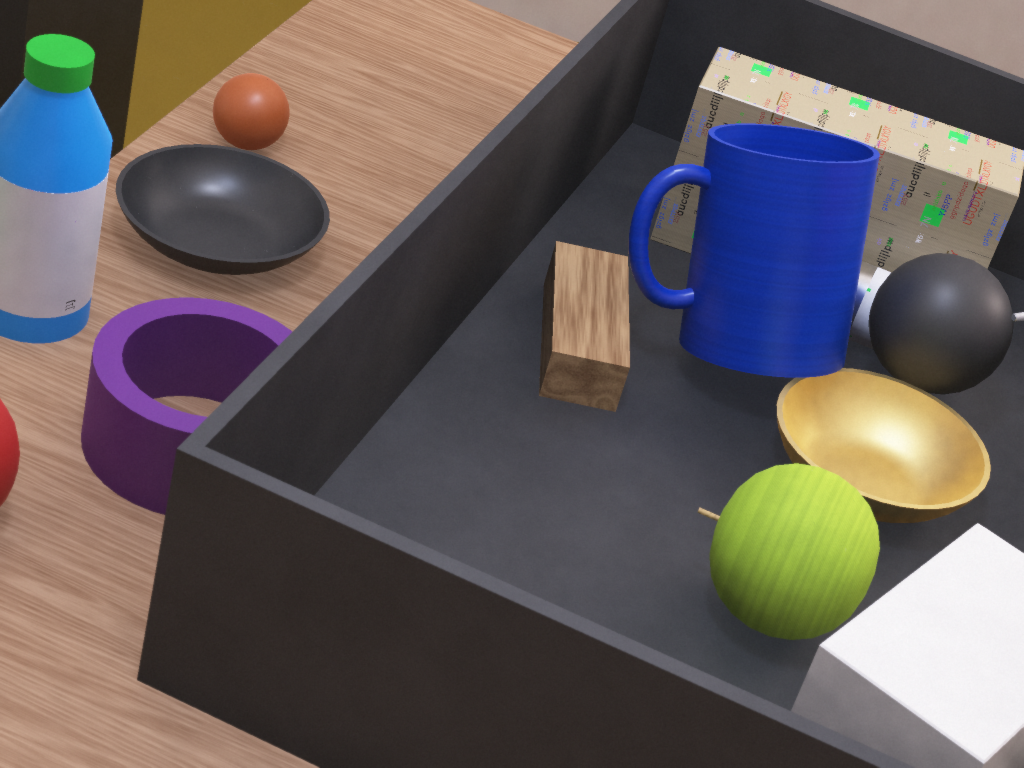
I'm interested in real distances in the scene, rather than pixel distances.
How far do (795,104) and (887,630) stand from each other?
0.411m

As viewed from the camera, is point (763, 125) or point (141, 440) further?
point (763, 125)

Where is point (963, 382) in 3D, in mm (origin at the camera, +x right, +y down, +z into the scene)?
(230, -1, 1057)

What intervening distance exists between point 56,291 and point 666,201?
0.366m

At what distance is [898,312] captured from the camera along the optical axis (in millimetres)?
1050

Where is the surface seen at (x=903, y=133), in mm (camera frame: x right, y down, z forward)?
(215, -138, 1138)

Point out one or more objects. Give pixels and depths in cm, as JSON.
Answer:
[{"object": "mug", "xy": [767, 248], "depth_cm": 101.9}, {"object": "ball", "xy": [251, 111], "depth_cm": 114.2}]

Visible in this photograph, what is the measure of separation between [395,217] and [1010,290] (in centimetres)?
37.4

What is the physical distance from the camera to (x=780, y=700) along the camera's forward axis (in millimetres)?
899

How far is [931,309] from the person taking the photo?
1.041 m

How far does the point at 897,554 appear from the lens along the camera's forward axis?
39.46 inches

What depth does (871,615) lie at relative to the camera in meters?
0.815

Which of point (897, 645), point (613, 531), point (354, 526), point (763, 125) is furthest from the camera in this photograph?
point (763, 125)

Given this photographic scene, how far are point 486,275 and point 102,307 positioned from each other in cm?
20.0

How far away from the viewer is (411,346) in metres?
0.995

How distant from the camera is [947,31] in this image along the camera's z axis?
3.374m

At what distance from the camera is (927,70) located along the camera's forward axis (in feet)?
3.964
